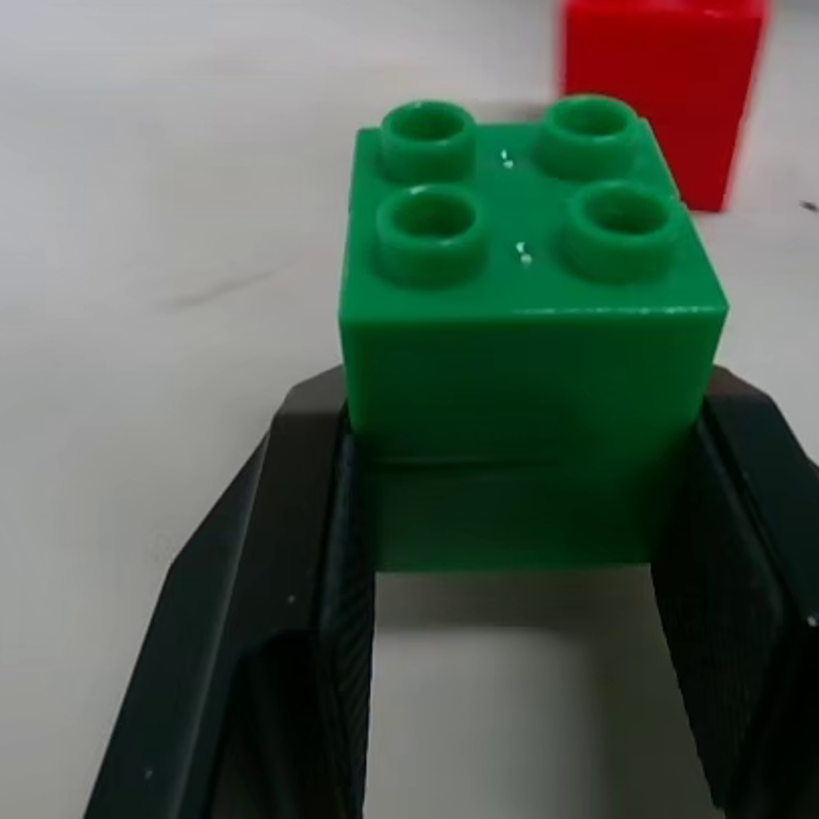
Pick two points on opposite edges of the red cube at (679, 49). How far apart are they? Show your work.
Physical size ~ 3.1 cm
Opposite edges: (562, 22), (755, 68)
Apparent size = sqrt((755 - 562)**2 + (68 - 22)**2) = 198 px
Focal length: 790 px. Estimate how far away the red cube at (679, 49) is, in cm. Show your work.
Depth = focal length * physical size / apparent size = 790 * 3.1 / 198 = 12.4 cm
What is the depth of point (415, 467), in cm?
7.8
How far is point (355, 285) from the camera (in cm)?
7.1
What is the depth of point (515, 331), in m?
0.068
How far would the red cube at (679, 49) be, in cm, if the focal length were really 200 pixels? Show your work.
Depth = focal length * physical size / apparent size = 200 * 3.1 / 198 = 3.1 cm
